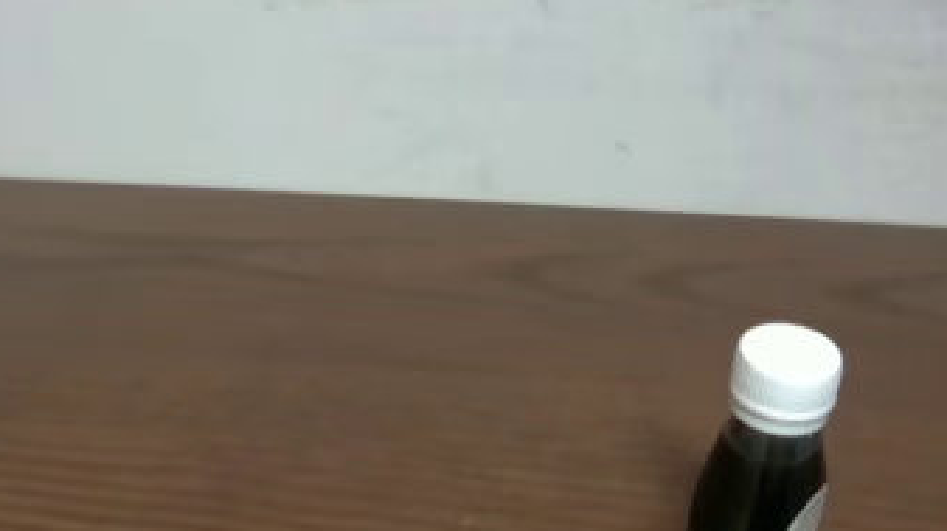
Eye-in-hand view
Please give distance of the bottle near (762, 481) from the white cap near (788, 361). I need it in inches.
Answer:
Around 1.5in.
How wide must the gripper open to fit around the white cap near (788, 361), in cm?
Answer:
That'd be about 2.9cm.
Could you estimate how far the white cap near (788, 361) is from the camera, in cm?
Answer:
It's roughly 25.6cm from the lens.
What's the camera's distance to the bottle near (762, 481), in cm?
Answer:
It's about 26.7cm away.
